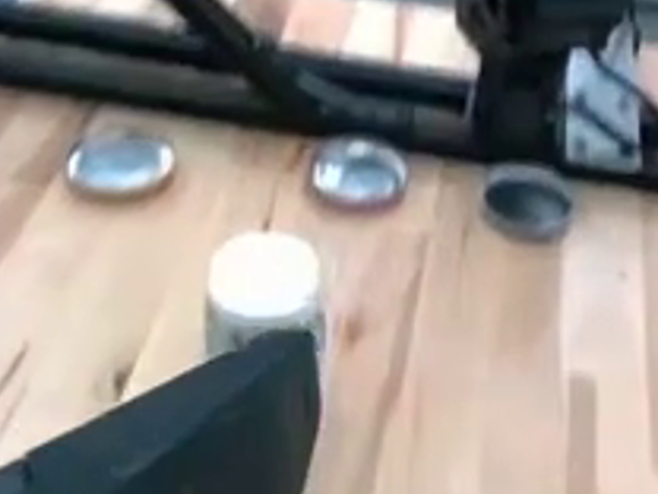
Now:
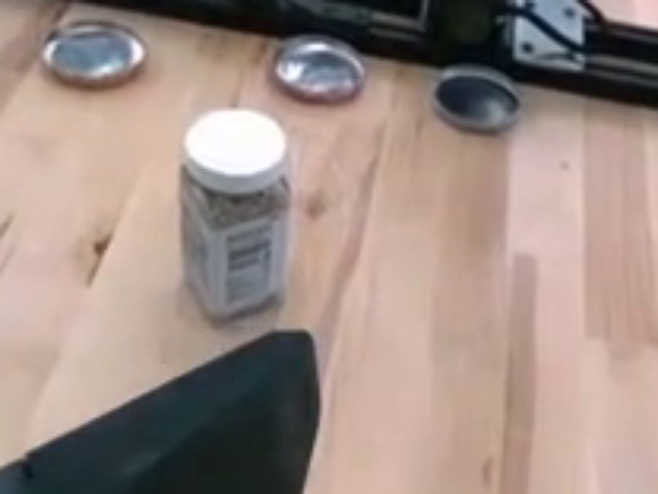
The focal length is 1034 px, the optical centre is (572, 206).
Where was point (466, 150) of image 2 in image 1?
[516, 260]
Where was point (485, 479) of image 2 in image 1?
out of view
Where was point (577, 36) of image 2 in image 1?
[632, 130]
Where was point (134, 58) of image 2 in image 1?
[163, 167]
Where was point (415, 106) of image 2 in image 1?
[462, 210]
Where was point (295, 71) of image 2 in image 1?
[334, 176]
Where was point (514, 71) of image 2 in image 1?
[566, 168]
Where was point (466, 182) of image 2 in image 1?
[516, 295]
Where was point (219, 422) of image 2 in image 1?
on the gripper
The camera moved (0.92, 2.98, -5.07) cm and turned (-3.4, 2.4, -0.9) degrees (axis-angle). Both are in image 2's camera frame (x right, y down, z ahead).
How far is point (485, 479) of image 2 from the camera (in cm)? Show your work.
Same point in image 1: out of view, so can't triangulate
Estimated depth ≈ 50.3 cm
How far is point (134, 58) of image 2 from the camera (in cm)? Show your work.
Same point in image 1: (163, 167)
Lens distortion: small
Without the rotation = (163, 167) rotated by (3.4, -2.4, 0.9) degrees = (111, 97)
Shift in y = 97 - 58 = 39 px
Pixels from centre = 97 - 206 = -109 px
Depth = (focal length * move down - pixels from centre * move ahead) / shift = (1034 * 2.98 - (-109) * (-5.07)) / 39 = (3081.32 - 552.63) / 39 = 2528.69 / 39 = 64.8 cm
